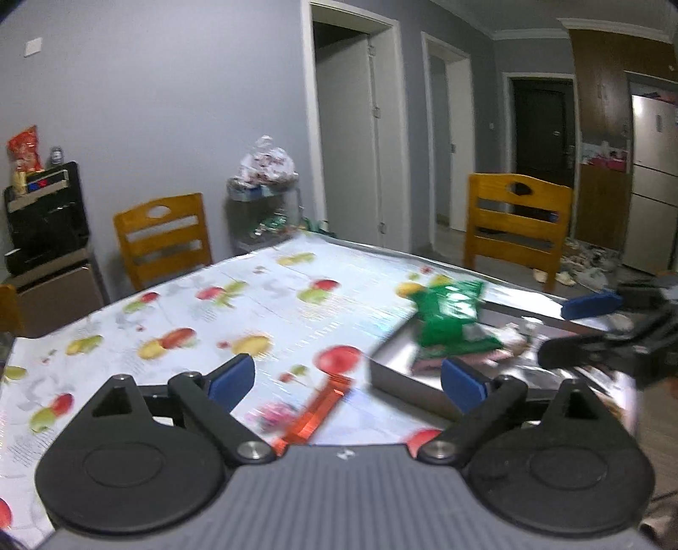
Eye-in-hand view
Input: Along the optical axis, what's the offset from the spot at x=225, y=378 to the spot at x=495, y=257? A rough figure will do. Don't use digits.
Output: One hundred four centimetres
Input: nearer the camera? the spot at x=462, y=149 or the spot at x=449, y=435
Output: The spot at x=449, y=435
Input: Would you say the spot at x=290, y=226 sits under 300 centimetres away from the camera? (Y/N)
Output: Y
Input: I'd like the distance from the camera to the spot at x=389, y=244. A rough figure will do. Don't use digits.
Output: Two hundred seventy-nine centimetres
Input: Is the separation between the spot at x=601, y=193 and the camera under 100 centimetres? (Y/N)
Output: N
